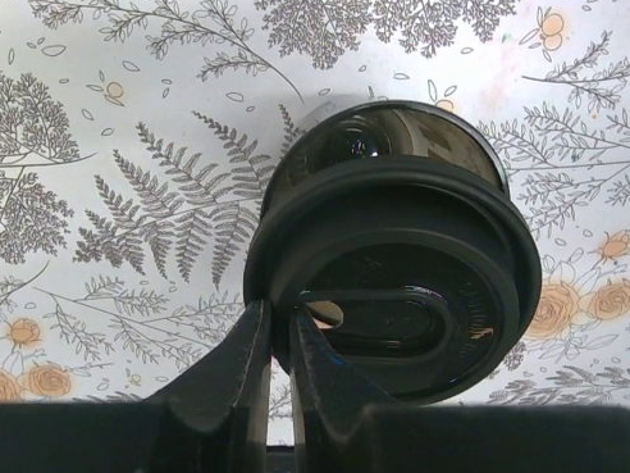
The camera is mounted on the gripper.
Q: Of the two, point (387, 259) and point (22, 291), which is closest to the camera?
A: Point (387, 259) is in front.
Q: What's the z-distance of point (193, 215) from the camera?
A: It's about 27.2 cm away.
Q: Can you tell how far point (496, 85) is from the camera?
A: 25.7 cm or so.
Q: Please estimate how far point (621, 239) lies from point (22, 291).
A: It's about 35.1 cm.
